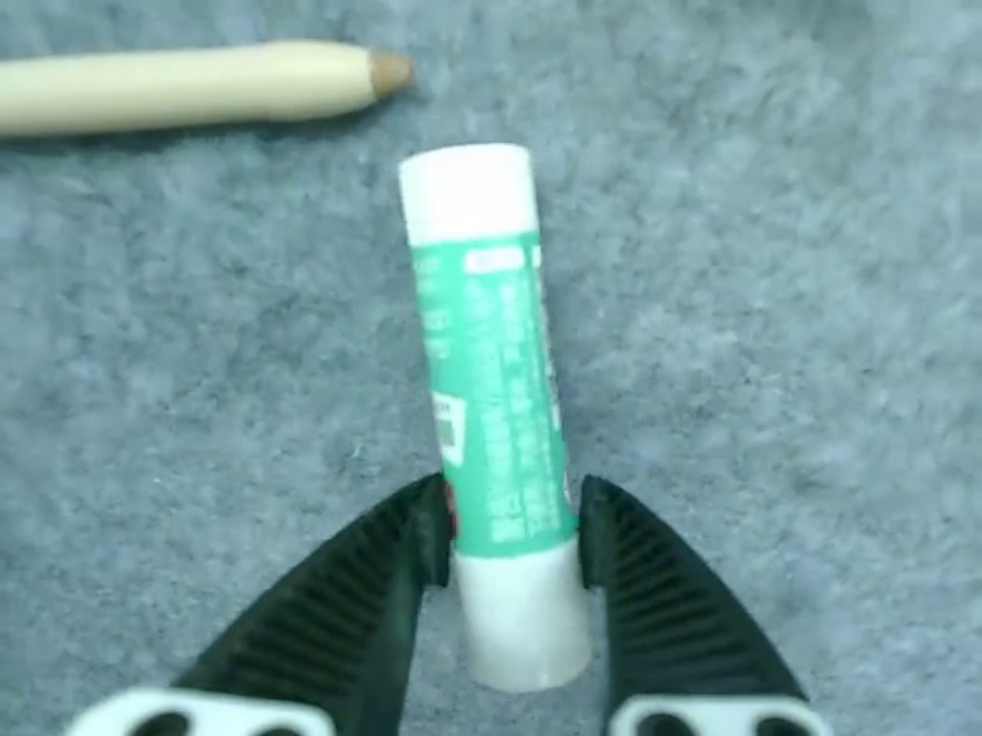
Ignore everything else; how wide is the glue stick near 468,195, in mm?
approximately 20mm

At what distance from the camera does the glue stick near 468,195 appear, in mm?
approximately 101mm

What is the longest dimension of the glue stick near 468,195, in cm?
approximately 8.9cm

